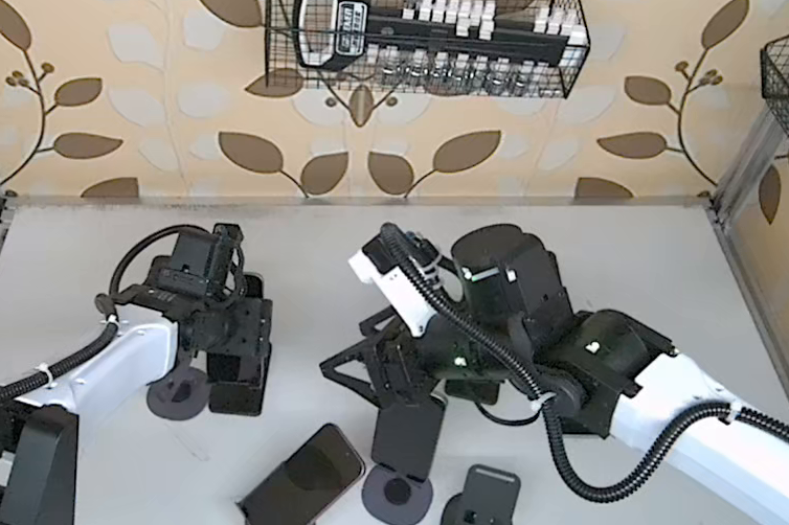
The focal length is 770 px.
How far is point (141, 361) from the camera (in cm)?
62.7
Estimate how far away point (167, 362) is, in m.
0.670
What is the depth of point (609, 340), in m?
0.553
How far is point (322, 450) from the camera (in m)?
0.829
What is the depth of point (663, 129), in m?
1.157
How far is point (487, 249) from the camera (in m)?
0.583
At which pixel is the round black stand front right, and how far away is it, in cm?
(477, 521), 84.3 cm
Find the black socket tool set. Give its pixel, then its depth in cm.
(459, 39), 83.9 cm
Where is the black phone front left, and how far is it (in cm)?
(282, 505), 85.2 cm
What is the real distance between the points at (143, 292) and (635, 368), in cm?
41.9
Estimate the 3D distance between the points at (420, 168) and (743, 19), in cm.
48.1
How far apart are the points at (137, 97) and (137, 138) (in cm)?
7.7
